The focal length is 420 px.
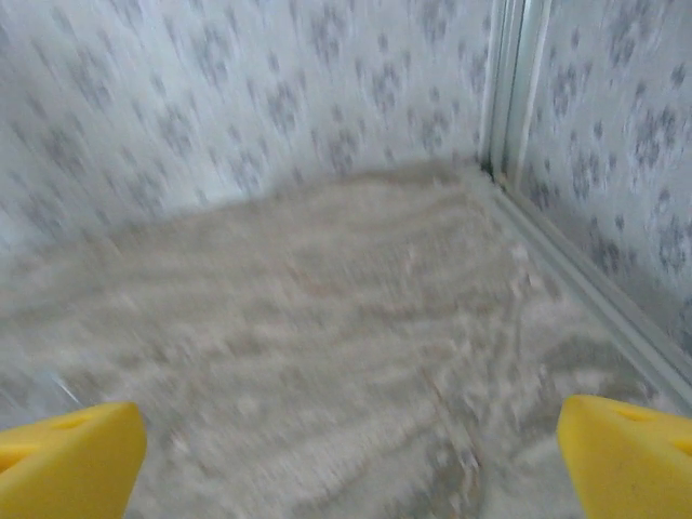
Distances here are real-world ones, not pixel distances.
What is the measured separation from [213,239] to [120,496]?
391mm

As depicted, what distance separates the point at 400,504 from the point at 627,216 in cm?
31.4

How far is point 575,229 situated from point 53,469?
19.17 inches

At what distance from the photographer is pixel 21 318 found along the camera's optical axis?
397mm

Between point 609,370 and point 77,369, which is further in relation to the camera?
point 77,369

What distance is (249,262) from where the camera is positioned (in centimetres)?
42.3

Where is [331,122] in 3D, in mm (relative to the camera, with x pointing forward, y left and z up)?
(477, 18, 155)

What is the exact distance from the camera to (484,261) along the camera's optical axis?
386mm

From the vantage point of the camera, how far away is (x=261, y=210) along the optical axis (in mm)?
490

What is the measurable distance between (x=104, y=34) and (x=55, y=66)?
56 mm

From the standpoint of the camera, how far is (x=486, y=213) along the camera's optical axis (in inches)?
17.34

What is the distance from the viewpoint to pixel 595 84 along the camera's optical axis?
0.376 meters

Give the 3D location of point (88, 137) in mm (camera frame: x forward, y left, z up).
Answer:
(430, 266, 126)

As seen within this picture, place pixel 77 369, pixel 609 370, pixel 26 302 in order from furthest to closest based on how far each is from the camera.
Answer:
1. pixel 26 302
2. pixel 77 369
3. pixel 609 370

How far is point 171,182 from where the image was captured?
1.565 ft

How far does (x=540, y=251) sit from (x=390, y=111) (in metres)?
0.226

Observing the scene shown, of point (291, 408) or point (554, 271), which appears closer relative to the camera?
point (291, 408)

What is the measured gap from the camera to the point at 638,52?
1.063ft

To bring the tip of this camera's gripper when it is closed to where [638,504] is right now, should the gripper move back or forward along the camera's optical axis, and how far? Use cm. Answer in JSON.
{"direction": "back", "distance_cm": 2.2}

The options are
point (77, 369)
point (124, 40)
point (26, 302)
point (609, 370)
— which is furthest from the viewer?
point (26, 302)

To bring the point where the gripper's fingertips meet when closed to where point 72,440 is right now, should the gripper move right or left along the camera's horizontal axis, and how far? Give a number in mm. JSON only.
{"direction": "left", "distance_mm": 49}

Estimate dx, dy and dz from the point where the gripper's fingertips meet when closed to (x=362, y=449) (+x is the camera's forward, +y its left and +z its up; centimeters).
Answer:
(17.6, -0.9, -8.6)

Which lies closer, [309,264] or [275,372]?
[275,372]

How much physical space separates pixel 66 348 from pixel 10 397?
0.051 meters

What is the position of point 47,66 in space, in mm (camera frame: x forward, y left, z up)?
(386, 277, 179)

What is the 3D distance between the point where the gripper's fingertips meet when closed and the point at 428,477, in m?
0.192

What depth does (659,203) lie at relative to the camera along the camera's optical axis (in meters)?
0.338
